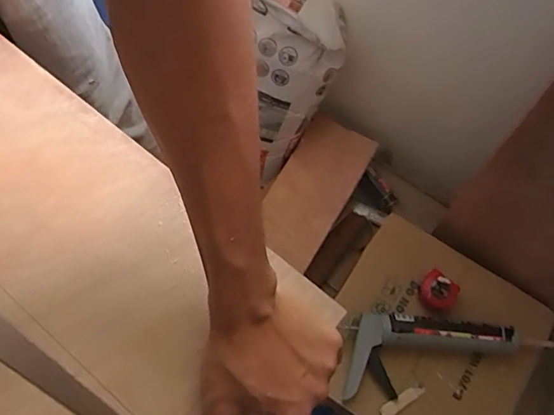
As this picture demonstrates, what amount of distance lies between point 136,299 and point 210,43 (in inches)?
8.87

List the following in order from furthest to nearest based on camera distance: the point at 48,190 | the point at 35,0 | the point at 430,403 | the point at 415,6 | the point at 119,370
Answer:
the point at 430,403
the point at 415,6
the point at 35,0
the point at 48,190
the point at 119,370

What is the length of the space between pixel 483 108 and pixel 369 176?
45.7cm

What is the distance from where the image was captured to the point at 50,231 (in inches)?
15.84

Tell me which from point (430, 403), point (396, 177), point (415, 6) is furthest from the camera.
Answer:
point (396, 177)

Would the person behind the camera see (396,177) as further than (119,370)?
Yes

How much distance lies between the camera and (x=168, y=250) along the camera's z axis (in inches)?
15.57

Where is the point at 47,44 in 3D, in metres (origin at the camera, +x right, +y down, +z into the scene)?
(-0.276, -0.196, 0.571)

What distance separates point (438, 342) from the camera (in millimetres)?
828

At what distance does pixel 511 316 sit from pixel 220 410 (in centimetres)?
68.0

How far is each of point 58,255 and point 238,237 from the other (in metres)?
0.18

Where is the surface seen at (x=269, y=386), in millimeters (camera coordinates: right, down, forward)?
(-5, 123, 326)

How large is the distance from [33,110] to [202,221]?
258 mm

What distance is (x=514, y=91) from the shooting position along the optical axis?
655 mm

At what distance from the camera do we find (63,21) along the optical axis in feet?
1.85

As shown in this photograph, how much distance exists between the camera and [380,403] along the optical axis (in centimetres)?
82.2

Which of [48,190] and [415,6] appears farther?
[415,6]

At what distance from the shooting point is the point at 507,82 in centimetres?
65.8

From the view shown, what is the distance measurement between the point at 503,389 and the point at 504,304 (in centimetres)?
14.7

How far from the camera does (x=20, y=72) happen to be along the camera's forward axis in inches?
18.11

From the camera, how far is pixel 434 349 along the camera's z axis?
83.7 centimetres

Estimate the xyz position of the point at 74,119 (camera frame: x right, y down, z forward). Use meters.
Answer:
(-0.188, -0.082, 0.441)
